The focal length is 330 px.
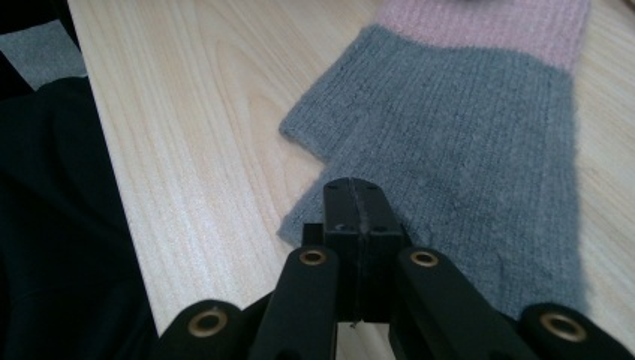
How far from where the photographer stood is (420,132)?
11.2 cm

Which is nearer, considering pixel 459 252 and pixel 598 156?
pixel 459 252

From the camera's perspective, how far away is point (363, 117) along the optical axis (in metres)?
0.132

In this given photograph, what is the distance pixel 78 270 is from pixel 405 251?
0.213m

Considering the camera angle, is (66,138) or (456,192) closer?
(456,192)

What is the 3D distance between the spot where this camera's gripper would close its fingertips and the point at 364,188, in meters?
0.019

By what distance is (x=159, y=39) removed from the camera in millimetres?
174

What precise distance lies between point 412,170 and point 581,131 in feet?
0.248

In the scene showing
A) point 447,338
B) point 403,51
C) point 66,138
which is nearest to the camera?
point 447,338

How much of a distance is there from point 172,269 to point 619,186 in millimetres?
163

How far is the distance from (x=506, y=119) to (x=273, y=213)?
94 mm

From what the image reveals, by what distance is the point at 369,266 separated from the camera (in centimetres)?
7.5

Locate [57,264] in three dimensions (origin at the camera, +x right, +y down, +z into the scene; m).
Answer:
(-0.159, 0.052, 0.198)

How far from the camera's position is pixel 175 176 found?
0.137 metres

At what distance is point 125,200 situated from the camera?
0.135m

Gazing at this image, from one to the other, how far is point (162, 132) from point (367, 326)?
0.119 m

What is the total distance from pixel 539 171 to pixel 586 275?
0.037 metres

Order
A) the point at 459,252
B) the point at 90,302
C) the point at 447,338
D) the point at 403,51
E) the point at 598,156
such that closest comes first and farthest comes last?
1. the point at 447,338
2. the point at 459,252
3. the point at 598,156
4. the point at 403,51
5. the point at 90,302

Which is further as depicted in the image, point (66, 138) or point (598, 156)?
point (66, 138)

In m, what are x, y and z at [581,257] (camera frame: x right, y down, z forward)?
(0.087, 0.025, 0.106)

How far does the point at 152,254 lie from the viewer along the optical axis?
12.4 centimetres

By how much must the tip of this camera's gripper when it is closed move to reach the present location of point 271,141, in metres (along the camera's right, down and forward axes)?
(-0.028, -0.023, 0.026)

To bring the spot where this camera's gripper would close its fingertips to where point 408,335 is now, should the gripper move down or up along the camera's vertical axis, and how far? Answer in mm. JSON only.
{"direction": "down", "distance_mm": 25}

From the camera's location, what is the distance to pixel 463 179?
0.317 feet

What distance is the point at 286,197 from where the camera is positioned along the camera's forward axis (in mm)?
126

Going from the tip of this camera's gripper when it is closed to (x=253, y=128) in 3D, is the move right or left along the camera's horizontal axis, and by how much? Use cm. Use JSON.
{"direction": "left", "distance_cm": 3.6}

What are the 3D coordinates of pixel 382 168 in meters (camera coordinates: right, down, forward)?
(0.021, -0.004, 0.107)
